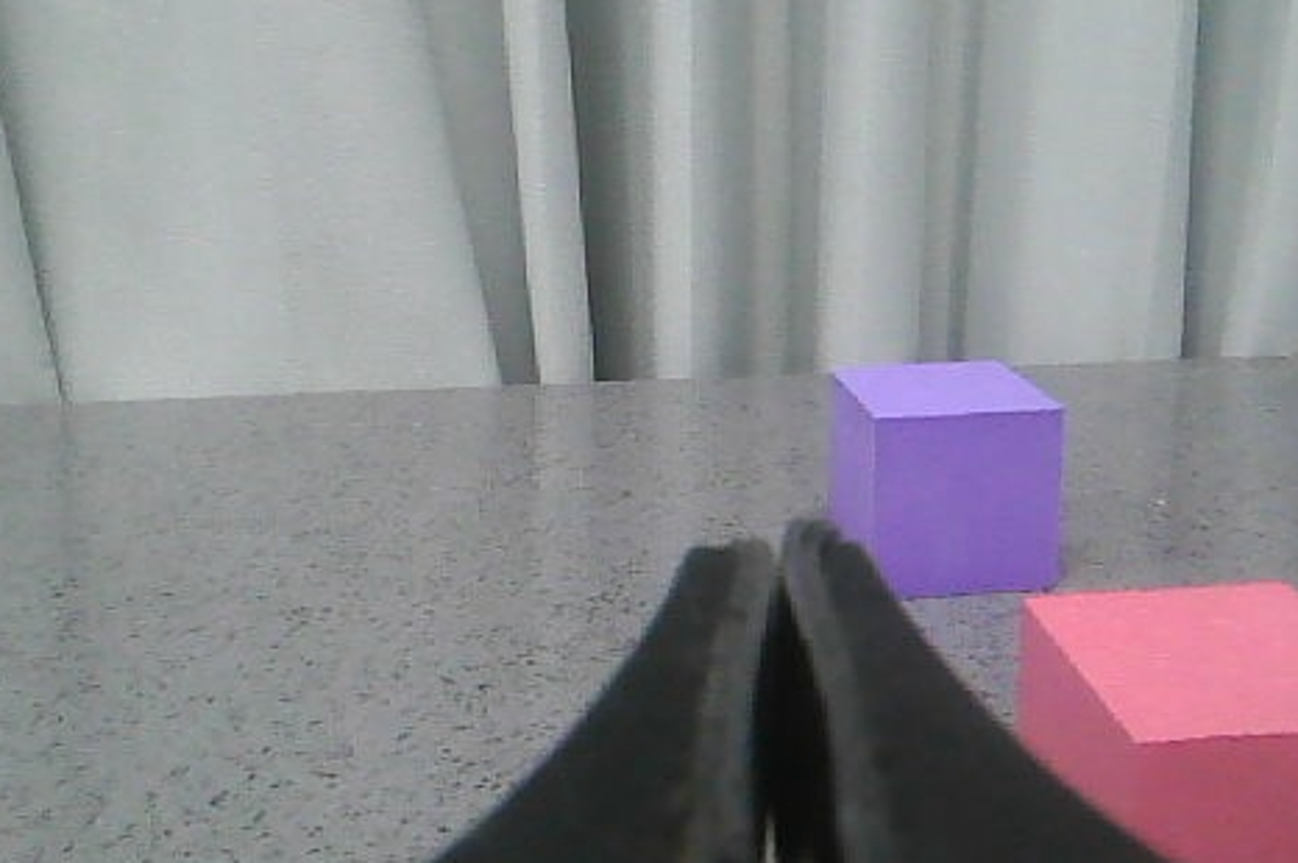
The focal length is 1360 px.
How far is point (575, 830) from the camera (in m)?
0.071
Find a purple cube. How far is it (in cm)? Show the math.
Pixel: (951, 471)
Edges: (947, 363), (947, 594)
Size in the image = 594 - 363 = 231 px
Physical size ≈ 7.8 cm
Depth = focal length · physical size / size in the image = 1360 · 7.8 / 231 = 45.9 cm
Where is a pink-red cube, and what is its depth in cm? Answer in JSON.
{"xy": [1243, 758], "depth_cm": 23.6}
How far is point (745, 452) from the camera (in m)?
0.565
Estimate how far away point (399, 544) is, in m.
0.473
